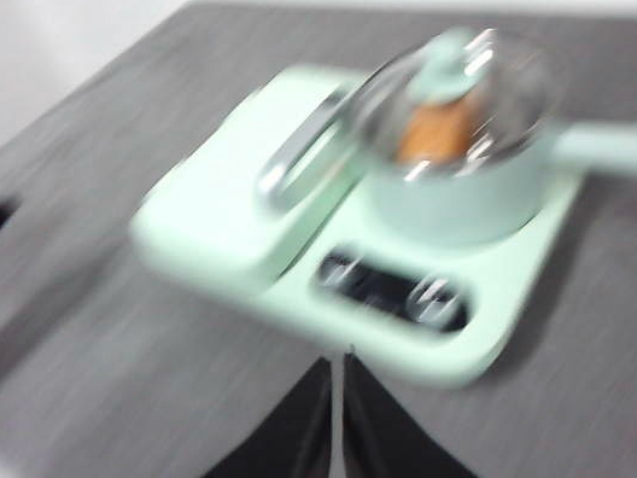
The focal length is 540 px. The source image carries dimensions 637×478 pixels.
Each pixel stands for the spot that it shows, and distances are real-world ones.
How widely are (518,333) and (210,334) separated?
0.272 meters

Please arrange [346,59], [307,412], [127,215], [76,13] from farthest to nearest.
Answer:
[76,13]
[346,59]
[127,215]
[307,412]

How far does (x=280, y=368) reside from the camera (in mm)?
465

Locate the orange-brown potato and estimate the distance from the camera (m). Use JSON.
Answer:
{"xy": [436, 134], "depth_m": 0.412}

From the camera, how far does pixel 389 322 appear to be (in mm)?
404

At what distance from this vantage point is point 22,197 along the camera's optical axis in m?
0.757

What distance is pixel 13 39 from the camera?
57.15 inches

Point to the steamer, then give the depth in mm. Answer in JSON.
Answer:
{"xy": [461, 187], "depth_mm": 382}

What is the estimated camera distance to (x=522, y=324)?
43.6cm

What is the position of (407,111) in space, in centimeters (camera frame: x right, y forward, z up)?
(7.1, 43.3, 10.2)

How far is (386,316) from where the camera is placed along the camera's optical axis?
408 mm

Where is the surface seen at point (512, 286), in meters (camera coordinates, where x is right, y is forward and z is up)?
(0.143, 0.398, -0.035)

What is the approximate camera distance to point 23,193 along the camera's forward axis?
76.1cm

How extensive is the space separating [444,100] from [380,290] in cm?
15.2

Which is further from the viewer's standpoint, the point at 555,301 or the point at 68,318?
the point at 68,318

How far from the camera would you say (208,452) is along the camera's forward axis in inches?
16.91

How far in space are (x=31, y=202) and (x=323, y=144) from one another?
1.516 feet

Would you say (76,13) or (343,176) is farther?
(76,13)

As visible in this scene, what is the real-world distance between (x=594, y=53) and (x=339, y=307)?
1.555 feet
